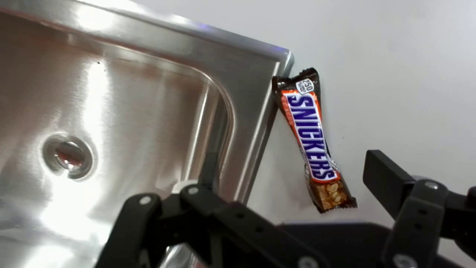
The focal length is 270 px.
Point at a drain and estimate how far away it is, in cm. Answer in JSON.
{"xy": [67, 153], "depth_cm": 37.2}
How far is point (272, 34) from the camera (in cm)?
21.7
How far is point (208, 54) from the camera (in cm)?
21.7
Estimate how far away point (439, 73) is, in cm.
21.6
